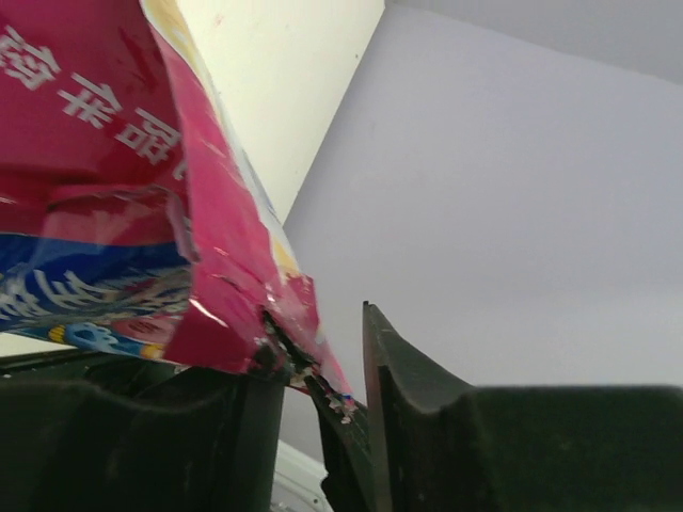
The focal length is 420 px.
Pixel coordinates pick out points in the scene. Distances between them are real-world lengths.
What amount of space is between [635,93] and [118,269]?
91.1cm

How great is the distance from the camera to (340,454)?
10.37 inches

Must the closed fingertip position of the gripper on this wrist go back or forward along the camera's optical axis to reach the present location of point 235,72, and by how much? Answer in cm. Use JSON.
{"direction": "forward", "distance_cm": 35.2}

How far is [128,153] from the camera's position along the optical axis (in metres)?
0.116

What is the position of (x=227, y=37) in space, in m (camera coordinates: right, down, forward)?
(-0.131, -0.251, 0.465)

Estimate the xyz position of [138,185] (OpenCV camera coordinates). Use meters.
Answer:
(-0.058, -0.022, 0.117)

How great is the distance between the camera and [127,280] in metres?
0.121

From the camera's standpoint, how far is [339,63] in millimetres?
752

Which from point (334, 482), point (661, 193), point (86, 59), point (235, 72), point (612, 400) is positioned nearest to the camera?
point (612, 400)

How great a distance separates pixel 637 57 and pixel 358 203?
1.789 ft

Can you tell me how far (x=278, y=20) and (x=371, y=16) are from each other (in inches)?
13.05

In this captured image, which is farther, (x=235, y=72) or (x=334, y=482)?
(x=235, y=72)

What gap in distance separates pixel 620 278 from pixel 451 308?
29.4 centimetres

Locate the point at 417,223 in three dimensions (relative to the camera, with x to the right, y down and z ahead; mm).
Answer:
(143, -73, 811)

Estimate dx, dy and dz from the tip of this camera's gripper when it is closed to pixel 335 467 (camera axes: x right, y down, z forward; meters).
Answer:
(0.001, 0.116, 0.121)

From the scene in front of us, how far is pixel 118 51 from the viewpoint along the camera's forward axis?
0.343 ft

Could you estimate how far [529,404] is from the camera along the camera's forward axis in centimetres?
3.3

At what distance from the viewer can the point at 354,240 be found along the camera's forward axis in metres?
0.836

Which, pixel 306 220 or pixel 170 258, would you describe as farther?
pixel 306 220

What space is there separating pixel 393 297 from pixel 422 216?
16.7cm

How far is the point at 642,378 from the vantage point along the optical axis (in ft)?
2.313

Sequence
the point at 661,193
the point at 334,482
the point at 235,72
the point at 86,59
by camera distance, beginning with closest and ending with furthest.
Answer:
the point at 86,59 < the point at 334,482 < the point at 235,72 < the point at 661,193

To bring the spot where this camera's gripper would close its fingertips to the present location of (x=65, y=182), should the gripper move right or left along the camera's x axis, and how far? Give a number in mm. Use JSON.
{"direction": "left", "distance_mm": 72}

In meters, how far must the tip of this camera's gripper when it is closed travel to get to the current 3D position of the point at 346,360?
0.695

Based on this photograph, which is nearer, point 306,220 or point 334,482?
point 334,482

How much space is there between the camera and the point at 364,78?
85.8 centimetres

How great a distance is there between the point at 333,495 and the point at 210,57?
0.440m
